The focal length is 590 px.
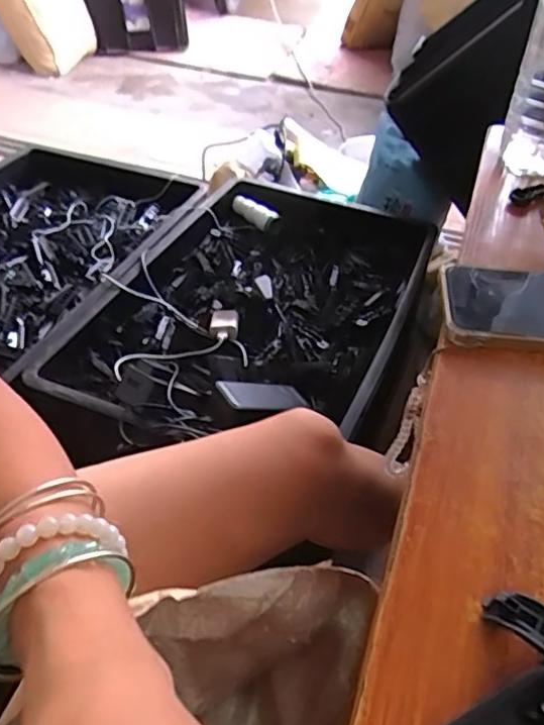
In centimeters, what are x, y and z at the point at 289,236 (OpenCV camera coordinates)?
(3.4, -24.1, 111.2)

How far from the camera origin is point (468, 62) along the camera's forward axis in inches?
34.09

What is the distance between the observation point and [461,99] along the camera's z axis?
92.9cm

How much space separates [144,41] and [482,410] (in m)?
2.69

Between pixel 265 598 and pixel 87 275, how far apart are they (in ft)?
2.57

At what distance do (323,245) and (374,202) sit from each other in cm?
16.4

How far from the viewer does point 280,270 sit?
39.95 inches

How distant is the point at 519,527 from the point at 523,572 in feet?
0.08

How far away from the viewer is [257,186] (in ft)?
3.66

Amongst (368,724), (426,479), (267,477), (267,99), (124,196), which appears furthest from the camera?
(267,99)

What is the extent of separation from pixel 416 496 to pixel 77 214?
3.163 feet

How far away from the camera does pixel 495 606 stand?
0.25 m

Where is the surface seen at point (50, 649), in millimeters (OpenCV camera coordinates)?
(-67, 88, 191)

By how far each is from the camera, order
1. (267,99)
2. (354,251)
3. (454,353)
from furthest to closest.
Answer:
(267,99) → (354,251) → (454,353)

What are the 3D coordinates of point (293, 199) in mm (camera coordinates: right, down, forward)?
(41, -308, 1093)

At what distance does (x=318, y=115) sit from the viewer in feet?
6.85

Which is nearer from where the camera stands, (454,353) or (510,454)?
(510,454)

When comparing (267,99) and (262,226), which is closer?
(262,226)

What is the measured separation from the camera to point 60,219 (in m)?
1.09

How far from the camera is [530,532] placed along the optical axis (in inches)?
11.47

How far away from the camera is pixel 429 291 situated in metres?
1.23

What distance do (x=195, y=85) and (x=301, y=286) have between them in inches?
66.86

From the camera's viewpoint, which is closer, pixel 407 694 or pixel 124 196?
pixel 407 694
